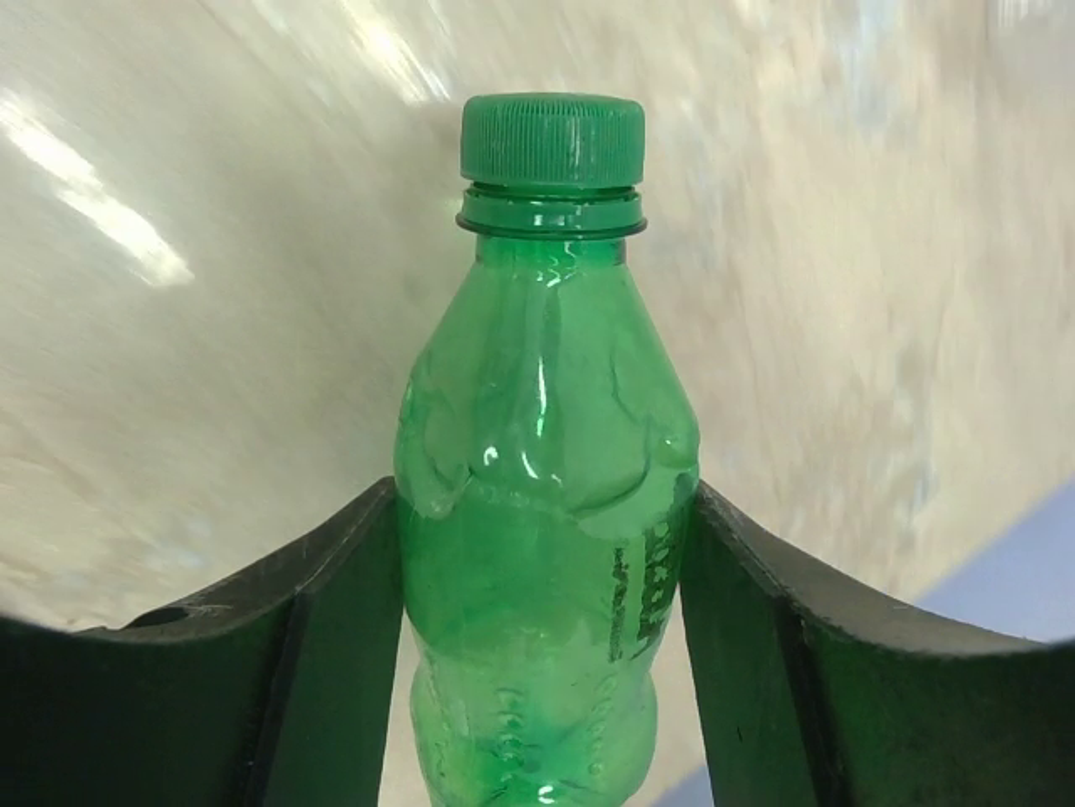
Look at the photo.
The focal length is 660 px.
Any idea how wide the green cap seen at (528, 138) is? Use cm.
approximately 1.3 cm
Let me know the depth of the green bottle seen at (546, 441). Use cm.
approximately 10.4 cm
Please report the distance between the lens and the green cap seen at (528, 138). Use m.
approximately 0.097 m
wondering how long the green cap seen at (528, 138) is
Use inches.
approximately 1.1 in
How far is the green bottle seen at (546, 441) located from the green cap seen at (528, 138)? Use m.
approximately 0.046 m
